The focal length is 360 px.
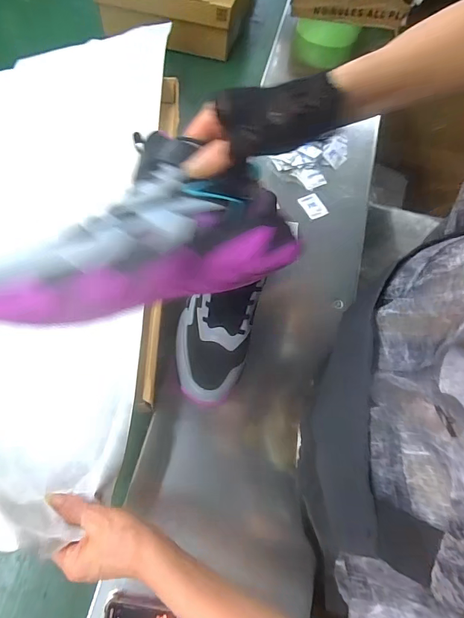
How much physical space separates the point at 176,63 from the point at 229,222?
68.4cm

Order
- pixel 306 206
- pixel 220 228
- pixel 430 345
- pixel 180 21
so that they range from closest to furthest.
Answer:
pixel 430 345
pixel 220 228
pixel 306 206
pixel 180 21

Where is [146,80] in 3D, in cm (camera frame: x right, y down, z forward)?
(-17.3, -44.3, 63.6)

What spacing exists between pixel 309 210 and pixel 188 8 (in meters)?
0.493

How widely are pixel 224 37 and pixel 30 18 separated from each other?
1.812 feet

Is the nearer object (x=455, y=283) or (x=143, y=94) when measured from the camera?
(x=455, y=283)

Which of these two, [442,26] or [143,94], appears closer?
[442,26]

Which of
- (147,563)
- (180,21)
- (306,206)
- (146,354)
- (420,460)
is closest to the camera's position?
(420,460)

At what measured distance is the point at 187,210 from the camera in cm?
27.3

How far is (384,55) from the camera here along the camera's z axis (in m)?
0.296

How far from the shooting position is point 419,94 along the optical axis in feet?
1.054

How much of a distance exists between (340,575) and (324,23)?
35.94 inches

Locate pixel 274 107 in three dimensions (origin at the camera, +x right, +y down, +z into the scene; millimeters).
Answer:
(28, -158, 274)

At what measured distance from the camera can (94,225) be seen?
0.253 metres

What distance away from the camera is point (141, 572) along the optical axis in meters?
0.309

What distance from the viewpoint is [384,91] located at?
0.993ft

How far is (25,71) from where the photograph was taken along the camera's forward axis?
553mm

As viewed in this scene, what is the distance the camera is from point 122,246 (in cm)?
23.6

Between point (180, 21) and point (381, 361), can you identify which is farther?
point (180, 21)

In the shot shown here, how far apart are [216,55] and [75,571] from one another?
3.033ft

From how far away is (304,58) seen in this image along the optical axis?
79.7 cm

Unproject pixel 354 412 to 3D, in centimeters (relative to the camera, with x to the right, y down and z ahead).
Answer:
(7.0, 6.1, 24.5)

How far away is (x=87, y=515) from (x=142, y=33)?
31.05 inches
